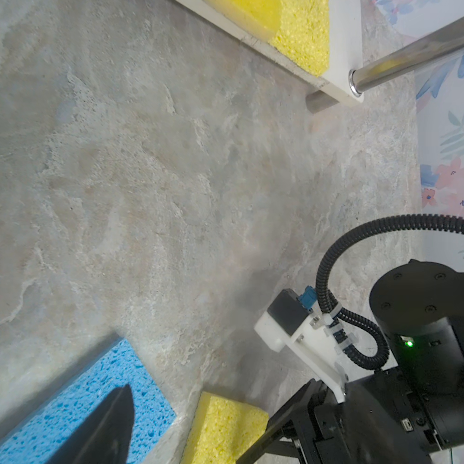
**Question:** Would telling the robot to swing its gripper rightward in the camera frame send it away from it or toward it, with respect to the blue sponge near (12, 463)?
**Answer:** away from it

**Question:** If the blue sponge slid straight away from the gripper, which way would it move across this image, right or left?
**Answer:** left

